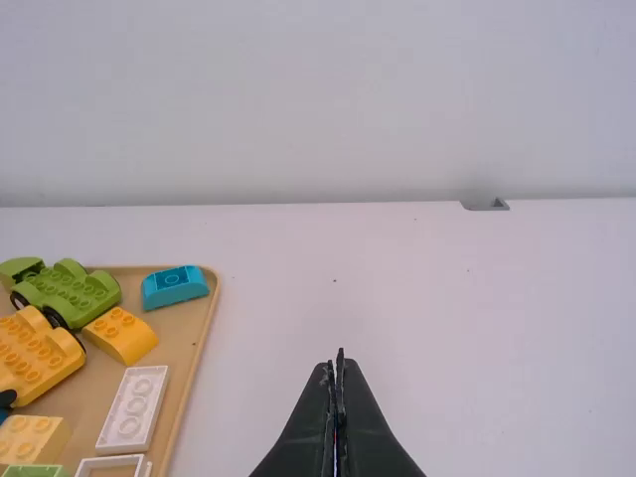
Q1. Would the blue block near <182, 283> lead if the larger yellow block near <32, 439> and the blue block near <182, 283> got reeled in toward the camera together?
A1. no

Q2. If the larger yellow block near <32, 439> is struck on the side facing away from the blue block near <182, 283>, which way does it get knocked from the camera's view, left or right?
A2. right

Q3. If you kept only the pixel columns with index below width / 2, would the blue block near <182, 283> still be visible?
A3. yes

Q4. To centre the larger yellow block near <32, 439> in the photo, should the larger yellow block near <32, 439> be slid left or right, as seen from the camera?
A4. right

Q5. Suppose the image is cut in two down the middle and only the right piece is saved. Is the green block near <72, 297> in the saved piece?
A5. no

Q6. If the photo were rotated 90 degrees clockwise, which would be further left: the green block near <72, 297> or the larger yellow block near <32, 439>?
A6. the larger yellow block

